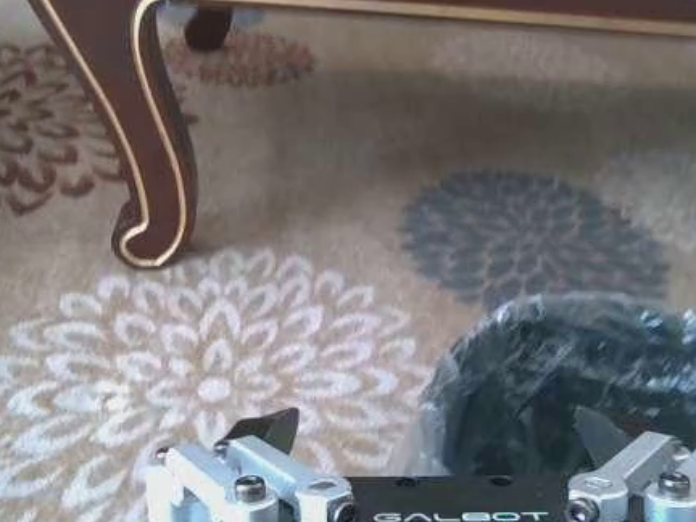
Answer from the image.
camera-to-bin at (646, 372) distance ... 0.364 m.
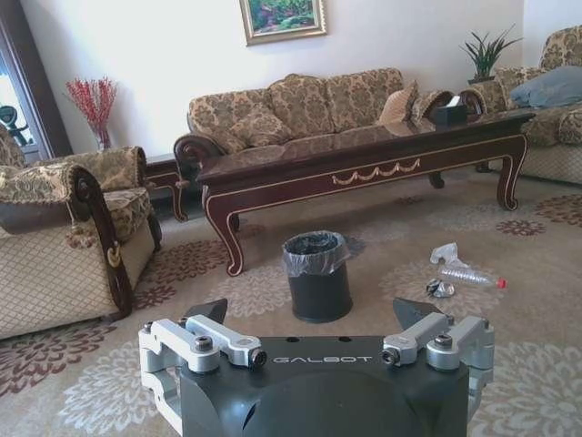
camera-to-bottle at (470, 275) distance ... 1.306 m.
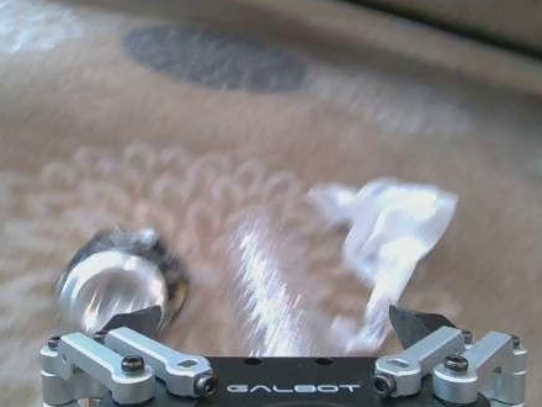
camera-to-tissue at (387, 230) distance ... 0.459 m.
